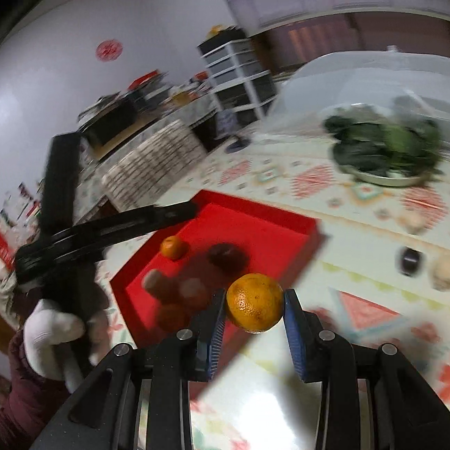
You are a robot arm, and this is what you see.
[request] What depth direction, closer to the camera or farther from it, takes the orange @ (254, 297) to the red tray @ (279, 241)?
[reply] farther
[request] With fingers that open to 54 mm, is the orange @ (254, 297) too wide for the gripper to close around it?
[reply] nope
